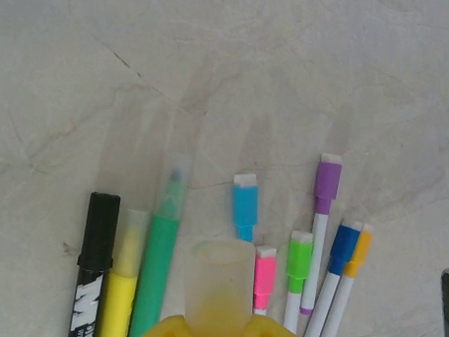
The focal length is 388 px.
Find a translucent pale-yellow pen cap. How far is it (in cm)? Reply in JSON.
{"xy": [221, 279], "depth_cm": 8.2}
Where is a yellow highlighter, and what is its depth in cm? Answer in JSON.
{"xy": [123, 289], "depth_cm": 20.1}
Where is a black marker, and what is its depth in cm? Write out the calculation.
Position in the image: (93, 274)
Edges: (77, 283), (104, 288)
Apparent size = sqrt((104 - 77)^2 + (288 - 283)^2) = 27 px
Actual size ≈ 1.3 cm
Depth = focal length * actual size / apparent size = 388 * 1.3 / 27 = 18.7 cm
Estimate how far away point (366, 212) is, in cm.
29.3
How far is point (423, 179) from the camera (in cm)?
31.7
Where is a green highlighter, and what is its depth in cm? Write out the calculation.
Position in the image: (159, 254)
Edges: (146, 246), (173, 252)
Apparent size = sqrt((173 - 146)^2 + (252 - 246)^2) = 28 px
Actual size ≈ 1.5 cm
Depth = focal length * actual size / apparent size = 388 * 1.5 / 28 = 20.8 cm
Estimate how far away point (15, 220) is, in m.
0.184
